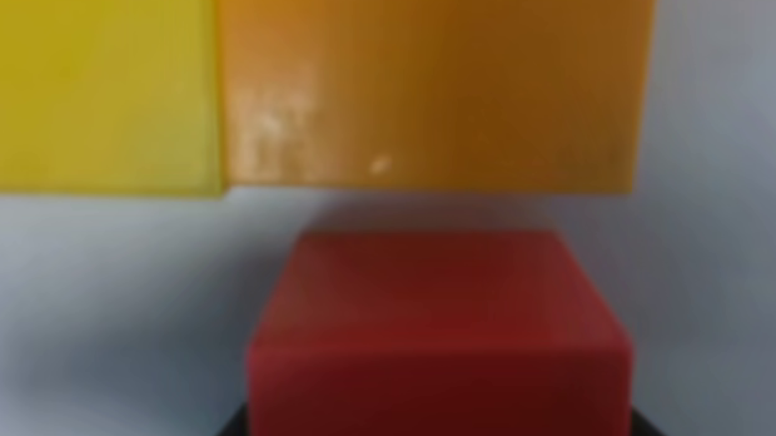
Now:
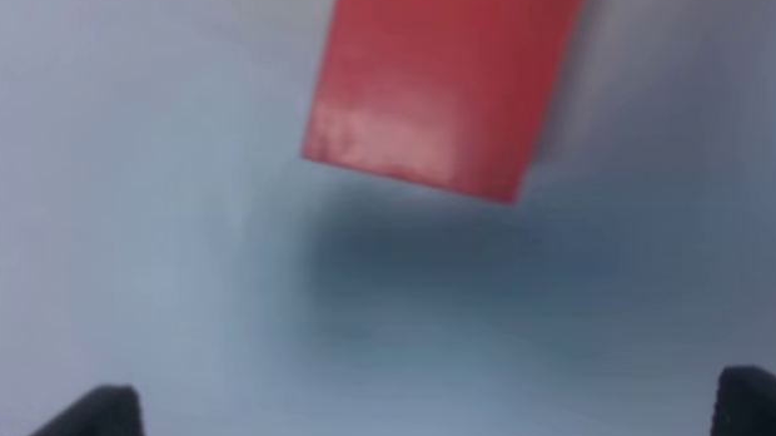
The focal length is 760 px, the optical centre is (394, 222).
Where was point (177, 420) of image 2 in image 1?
out of view
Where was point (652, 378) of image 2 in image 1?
out of view
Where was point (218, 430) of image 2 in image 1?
out of view
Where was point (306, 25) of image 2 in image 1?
[220, 232]
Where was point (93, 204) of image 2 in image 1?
out of view
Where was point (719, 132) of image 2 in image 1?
out of view
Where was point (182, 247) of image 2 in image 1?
out of view
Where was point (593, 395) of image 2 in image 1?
out of view
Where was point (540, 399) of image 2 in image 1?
out of view
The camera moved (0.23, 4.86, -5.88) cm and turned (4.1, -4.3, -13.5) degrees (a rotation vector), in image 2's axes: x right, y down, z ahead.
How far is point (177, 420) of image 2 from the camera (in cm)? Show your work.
In image 1: out of view, so can't triangulate
Depth ≈ 19.2 cm
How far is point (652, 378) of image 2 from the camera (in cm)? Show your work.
In image 1: out of view, so can't triangulate
Depth ≈ 17.4 cm
